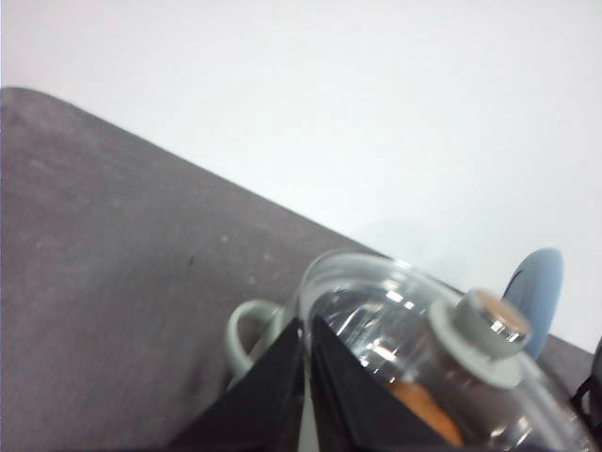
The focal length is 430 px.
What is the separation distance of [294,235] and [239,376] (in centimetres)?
48.6

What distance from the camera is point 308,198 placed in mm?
794

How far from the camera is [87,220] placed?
1.578 ft

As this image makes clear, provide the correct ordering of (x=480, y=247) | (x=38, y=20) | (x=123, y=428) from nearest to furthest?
(x=123, y=428)
(x=38, y=20)
(x=480, y=247)

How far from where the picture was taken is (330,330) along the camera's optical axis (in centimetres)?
11.4

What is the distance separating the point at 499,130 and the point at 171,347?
0.63 meters

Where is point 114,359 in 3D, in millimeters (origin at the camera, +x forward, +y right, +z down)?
(348, -161, 108)

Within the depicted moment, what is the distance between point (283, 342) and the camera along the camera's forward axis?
0.11 metres

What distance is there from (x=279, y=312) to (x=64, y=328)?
18.9 cm

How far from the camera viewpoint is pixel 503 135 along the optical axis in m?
0.74

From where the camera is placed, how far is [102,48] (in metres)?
0.67

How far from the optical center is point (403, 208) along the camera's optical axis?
2.635 ft

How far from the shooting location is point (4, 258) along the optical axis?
1.237 ft

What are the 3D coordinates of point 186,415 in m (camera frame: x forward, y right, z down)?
(0.338, -0.099, 0.150)

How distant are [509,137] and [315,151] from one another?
33.5 centimetres

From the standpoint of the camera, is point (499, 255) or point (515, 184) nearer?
point (515, 184)

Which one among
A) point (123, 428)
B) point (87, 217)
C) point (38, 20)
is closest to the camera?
point (123, 428)

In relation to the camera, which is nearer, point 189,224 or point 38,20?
point 189,224

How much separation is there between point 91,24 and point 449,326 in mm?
676

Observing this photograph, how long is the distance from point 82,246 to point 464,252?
2.215ft

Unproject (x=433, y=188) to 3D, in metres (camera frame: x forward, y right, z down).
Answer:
(0.784, 0.220, -0.067)

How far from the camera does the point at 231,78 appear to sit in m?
0.69

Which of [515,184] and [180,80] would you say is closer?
[180,80]
